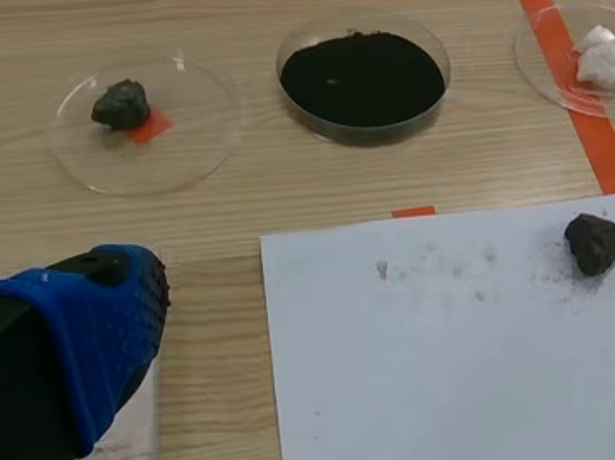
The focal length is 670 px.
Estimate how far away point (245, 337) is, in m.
0.27
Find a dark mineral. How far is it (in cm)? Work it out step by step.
Pixel: (595, 240)
Endpoints: (581, 214), (608, 266)
Size in pixels = √((608 − 581)² + (266 − 214)²) = 59 px
Real size ≈ 2.5 cm
Distance from the camera = focal length × real size / size in pixels = 670 × 2.5 / 59 = 28.4 cm
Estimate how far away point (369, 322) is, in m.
0.27
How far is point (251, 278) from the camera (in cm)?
28.1
